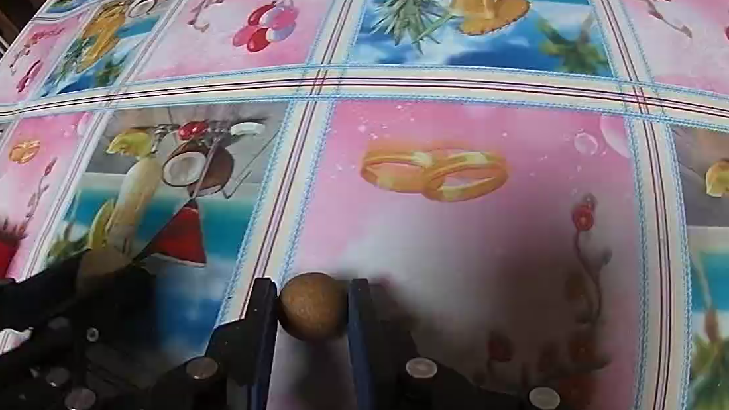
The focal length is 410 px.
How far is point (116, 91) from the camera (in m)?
0.242
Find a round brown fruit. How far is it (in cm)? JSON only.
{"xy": [313, 305], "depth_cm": 11.0}
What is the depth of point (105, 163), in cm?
20.8
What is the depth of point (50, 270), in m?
0.142
